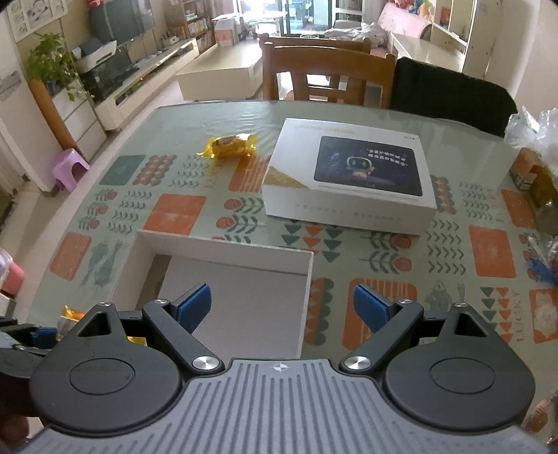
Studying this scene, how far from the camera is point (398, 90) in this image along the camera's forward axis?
0.623 metres

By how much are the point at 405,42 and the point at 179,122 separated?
1.450 m

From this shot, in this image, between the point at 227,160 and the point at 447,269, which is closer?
the point at 447,269

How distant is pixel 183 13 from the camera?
8.315 feet

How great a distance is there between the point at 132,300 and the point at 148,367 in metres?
0.333

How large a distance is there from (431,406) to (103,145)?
109.11 inches

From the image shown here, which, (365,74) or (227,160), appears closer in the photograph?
(227,160)

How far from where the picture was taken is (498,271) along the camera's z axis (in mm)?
319

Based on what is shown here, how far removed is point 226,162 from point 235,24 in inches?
100.88

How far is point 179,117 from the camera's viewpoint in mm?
631

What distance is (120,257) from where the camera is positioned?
1.256 ft

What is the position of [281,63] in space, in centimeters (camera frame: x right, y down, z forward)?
(-0.6, -50.4, 69.8)

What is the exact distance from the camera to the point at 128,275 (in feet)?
1.011

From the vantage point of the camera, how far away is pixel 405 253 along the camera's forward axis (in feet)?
1.176

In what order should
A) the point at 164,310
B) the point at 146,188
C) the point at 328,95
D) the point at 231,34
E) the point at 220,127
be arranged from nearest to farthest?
the point at 164,310
the point at 146,188
the point at 220,127
the point at 328,95
the point at 231,34

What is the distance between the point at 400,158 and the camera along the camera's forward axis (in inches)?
14.74

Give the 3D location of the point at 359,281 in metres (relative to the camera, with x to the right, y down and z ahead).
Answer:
(0.105, 0.078, 0.340)

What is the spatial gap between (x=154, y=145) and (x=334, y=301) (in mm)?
541

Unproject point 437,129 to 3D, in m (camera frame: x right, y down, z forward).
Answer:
(0.396, -0.244, 0.545)

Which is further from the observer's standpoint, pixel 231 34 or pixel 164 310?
pixel 231 34

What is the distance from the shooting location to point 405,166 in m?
0.365

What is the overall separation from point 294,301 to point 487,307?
0.302 m

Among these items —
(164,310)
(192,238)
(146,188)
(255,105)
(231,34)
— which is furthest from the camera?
(231,34)
